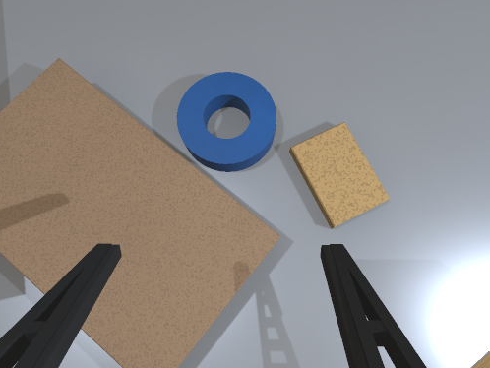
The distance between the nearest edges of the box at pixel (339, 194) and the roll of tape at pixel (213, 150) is 14 mm.
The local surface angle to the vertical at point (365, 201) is 90°.
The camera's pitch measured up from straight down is 14°.
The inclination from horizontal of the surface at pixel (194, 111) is 0°.
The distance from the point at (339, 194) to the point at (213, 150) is 89 mm.
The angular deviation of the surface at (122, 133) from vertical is 90°.
